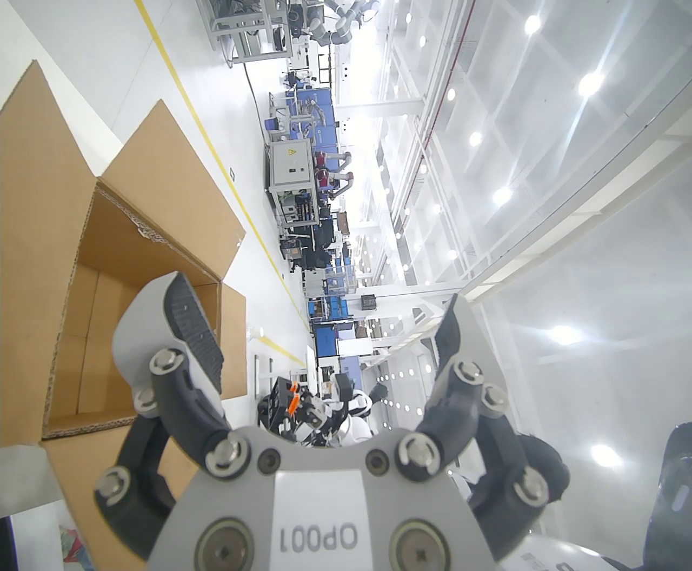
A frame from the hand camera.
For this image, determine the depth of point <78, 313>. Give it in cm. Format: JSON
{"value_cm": 35.6}

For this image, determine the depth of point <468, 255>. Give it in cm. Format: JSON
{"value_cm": 539.1}

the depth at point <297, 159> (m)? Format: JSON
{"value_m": 4.416}

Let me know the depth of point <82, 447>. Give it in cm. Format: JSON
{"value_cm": 20.4}

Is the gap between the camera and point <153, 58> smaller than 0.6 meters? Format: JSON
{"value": false}

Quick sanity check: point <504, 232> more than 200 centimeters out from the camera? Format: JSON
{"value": true}

